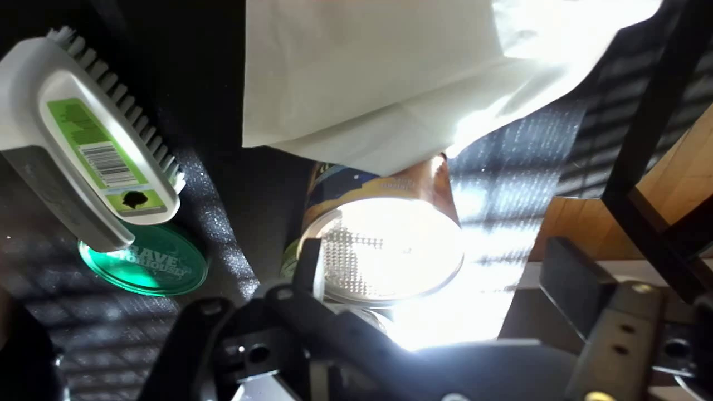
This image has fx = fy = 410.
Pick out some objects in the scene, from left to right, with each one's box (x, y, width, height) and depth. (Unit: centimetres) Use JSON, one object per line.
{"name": "green round lid", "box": [79, 224, 129, 72], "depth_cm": 30.3}
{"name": "white paper bag", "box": [243, 0, 417, 174], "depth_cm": 19.7}
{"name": "metal can", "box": [297, 155, 166, 152], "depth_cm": 20.2}

